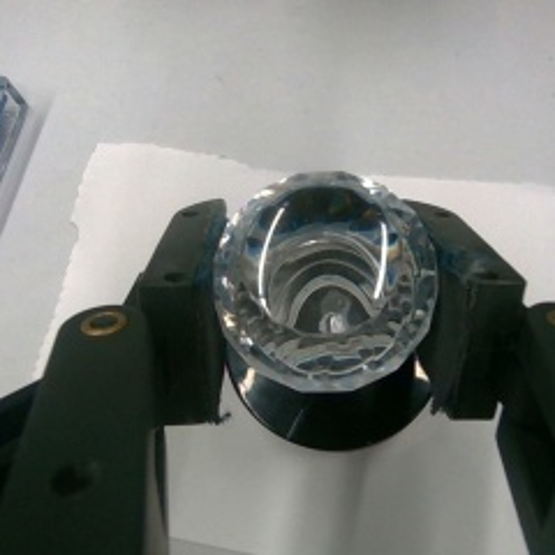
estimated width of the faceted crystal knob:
4.0 cm
